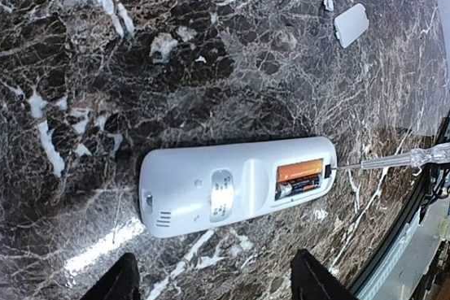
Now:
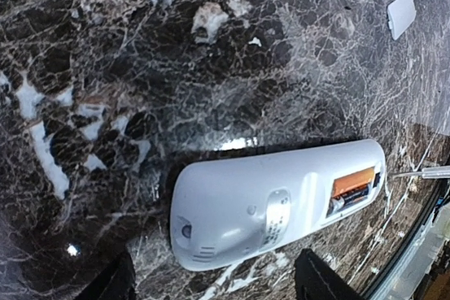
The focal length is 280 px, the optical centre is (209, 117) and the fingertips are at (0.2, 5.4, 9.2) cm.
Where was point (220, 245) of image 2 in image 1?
[175, 211]
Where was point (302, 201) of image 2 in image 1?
[245, 181]
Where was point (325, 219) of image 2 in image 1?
[275, 201]
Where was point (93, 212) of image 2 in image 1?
[81, 188]
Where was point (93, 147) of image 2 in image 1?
[81, 138]
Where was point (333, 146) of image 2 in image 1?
[280, 141]
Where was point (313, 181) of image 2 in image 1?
[255, 166]
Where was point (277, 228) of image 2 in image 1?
[223, 201]
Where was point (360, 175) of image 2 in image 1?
[305, 165]
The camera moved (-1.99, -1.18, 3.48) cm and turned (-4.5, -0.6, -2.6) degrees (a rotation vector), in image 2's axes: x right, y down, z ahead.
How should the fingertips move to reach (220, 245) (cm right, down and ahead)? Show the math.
Match in image 1: (175, 211)
Lens distortion: large, but it has little effect on this depth
With the camera's turn undone = (175, 211) rotated by (4.5, 0.6, 2.6) degrees = (175, 185)
Disparity in y = 185 − 245 = -60 px
Pixels from centre = 185 − 117 = 68 px
Depth = (focal length × move down − pixels from centre × move ahead) / disparity = (280 × (-1.18) − 68 × 3.48) / (-60) = (-330.4 − 236.64) / (-60) = -567.04 / (-60) = 9.5 cm
Right of the camera ≈ 0.4 cm
Down from the camera ≈ 4.7 cm
From the fingertips = (right, down, depth) − fingertips = (0.4, 4.7, 9.5) − (0.2, 5.4, 9.2) = (0.2, -0.7, 0.3) cm
Between the fingers? yes
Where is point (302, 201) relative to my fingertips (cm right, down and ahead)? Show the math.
Match in image 1: (245, 181)
Lens distortion: too large to triangulate
Depth ≈ 10.8 cm
Right of the camera ≈ 3.8 cm
Down from the camera ≈ 3.4 cm
From the fingertips = (right, down, depth) − fingertips = (3.8, 3.4, 10.8) − (0.2, 5.4, 9.2) = (3.6, -2.0, 1.6) cm
Between the fingers? no
